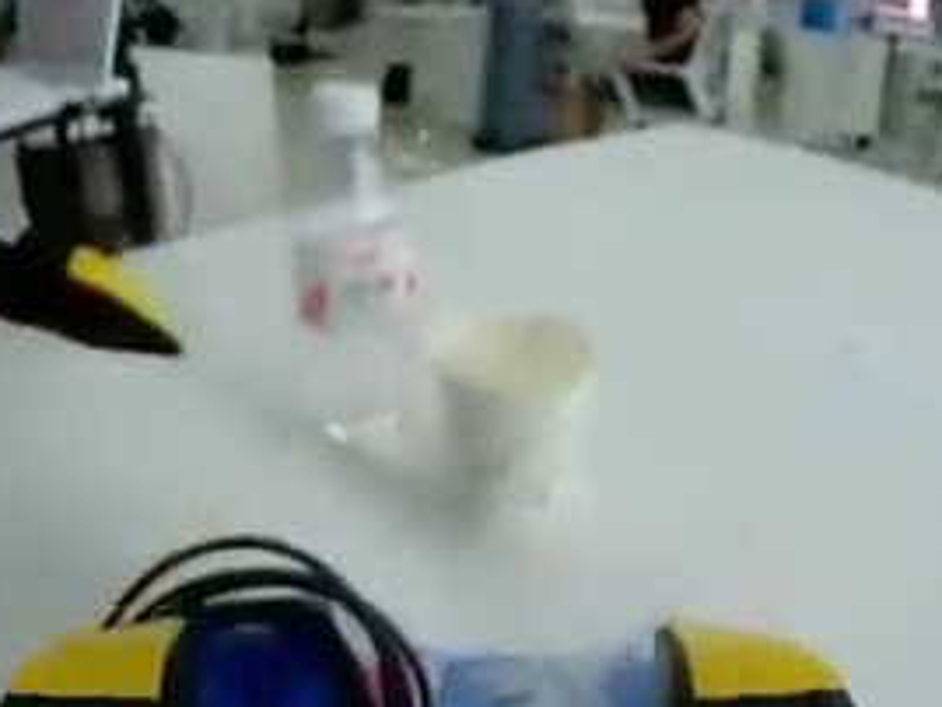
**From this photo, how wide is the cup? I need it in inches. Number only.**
2.3

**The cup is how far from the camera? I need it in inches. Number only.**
11.6

